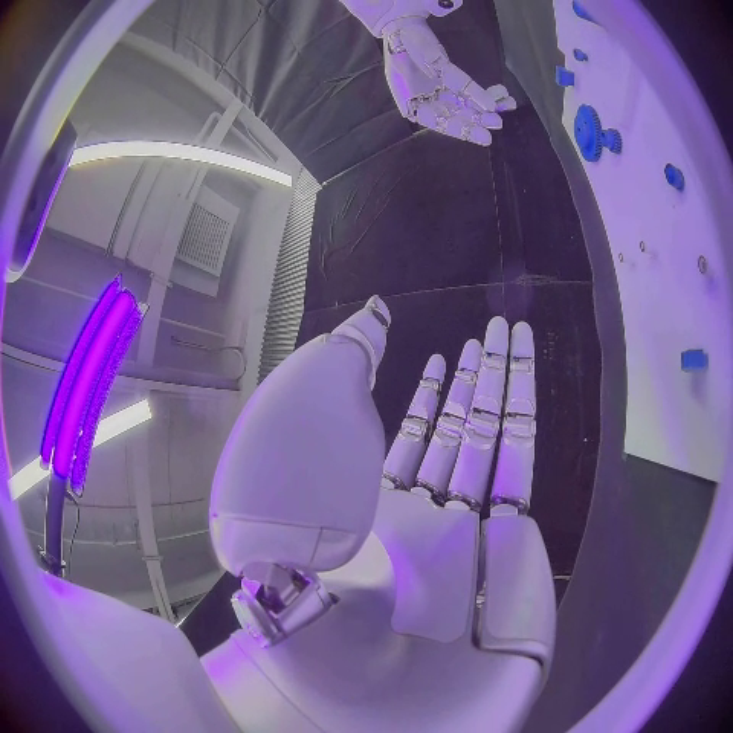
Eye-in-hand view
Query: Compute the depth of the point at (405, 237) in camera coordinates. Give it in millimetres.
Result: 849mm
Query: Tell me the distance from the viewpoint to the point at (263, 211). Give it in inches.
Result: 65.5in
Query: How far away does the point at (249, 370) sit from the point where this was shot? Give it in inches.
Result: 59.9in
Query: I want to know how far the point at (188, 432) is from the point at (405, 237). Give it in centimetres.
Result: 179.7cm
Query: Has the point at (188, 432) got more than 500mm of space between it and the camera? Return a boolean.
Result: true
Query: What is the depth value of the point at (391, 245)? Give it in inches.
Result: 34.9in
